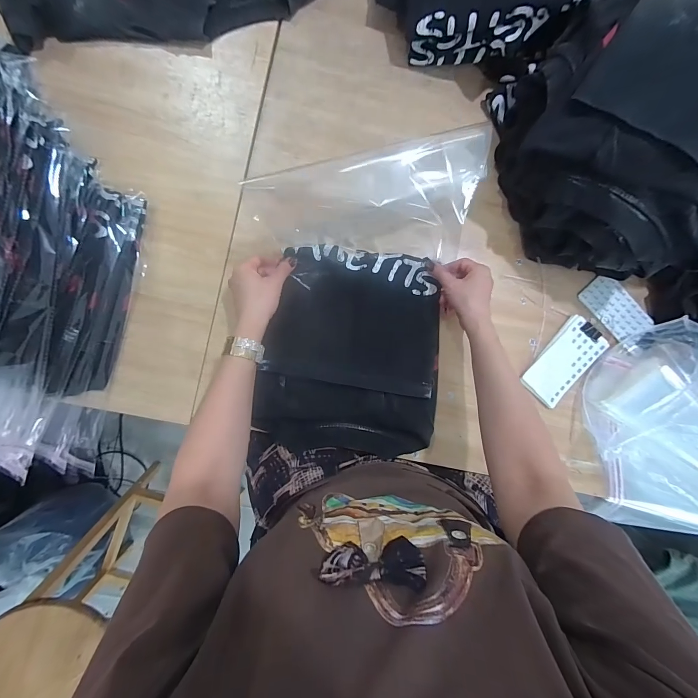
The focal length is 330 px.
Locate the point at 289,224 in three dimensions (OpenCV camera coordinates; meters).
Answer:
(-0.085, -0.178, 0.470)

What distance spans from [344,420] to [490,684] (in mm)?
347

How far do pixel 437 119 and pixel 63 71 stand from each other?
57.0 centimetres

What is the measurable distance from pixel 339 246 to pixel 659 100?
39.3cm

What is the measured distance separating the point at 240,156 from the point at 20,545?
1.19m

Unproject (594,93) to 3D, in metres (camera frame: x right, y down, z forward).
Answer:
(0.281, -0.293, 0.376)

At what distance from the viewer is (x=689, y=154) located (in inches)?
14.29

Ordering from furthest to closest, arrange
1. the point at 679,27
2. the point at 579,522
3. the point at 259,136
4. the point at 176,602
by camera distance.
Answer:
the point at 259,136, the point at 679,27, the point at 579,522, the point at 176,602

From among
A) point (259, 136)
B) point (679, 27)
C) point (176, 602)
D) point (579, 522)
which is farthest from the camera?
point (259, 136)

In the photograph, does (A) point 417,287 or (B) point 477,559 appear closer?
(B) point 477,559

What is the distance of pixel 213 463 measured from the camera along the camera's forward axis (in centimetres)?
35.3

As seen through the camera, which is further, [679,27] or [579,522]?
[679,27]

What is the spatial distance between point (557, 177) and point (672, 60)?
0.14 metres

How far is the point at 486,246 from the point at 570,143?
0.561ft

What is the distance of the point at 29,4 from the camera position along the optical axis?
1.549 ft

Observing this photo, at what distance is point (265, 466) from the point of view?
497 millimetres

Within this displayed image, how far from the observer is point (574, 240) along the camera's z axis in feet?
1.55

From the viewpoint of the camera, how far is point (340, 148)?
52.5 centimetres

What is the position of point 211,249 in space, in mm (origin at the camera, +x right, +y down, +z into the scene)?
(-216, -156, 515)

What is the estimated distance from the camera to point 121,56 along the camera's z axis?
504 mm

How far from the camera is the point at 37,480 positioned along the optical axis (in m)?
1.08

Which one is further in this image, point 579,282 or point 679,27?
point 579,282

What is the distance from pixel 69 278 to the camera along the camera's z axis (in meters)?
0.44
